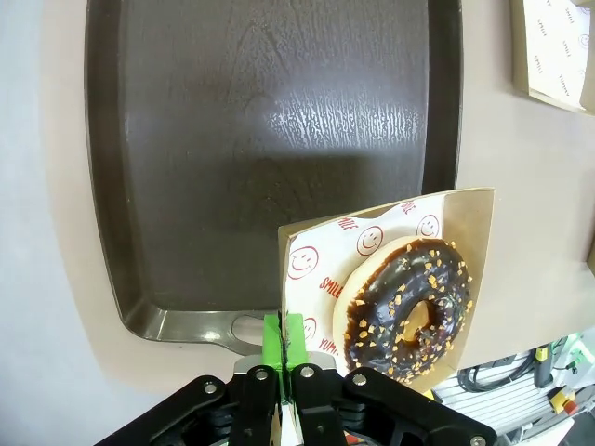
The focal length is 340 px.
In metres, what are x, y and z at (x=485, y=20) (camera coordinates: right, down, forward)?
(0.180, -0.194, 0.233)

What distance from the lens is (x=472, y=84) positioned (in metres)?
0.254

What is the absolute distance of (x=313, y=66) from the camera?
23.7 cm

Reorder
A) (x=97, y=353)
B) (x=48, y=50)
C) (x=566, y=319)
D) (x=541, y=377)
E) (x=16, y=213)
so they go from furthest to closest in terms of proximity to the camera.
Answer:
(x=541, y=377) → (x=566, y=319) → (x=97, y=353) → (x=16, y=213) → (x=48, y=50)

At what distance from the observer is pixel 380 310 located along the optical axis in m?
0.155

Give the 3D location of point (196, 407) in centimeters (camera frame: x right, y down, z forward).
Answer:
(-2.7, 5.0, 8.4)

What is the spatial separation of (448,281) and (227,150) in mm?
183

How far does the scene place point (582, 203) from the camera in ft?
1.020

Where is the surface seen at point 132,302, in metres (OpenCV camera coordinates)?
(-0.146, 0.067, 0.283)

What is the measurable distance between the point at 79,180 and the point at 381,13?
0.289 m

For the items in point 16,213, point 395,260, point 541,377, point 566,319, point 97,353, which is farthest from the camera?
point 541,377

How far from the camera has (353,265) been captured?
16.0 cm

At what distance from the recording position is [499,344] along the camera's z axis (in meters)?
0.368

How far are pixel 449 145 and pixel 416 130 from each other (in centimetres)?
3.1

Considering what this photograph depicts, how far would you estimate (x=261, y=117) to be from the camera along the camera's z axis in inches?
9.71

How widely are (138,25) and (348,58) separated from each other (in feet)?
0.546

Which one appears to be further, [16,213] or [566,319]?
[566,319]

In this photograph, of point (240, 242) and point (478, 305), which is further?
point (478, 305)

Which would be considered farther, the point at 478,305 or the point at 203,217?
the point at 478,305

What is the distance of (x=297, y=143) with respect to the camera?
25.7 cm

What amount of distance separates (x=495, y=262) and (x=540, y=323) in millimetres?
167

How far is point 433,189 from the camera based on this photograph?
0.893 ft

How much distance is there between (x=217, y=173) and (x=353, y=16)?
0.547ft
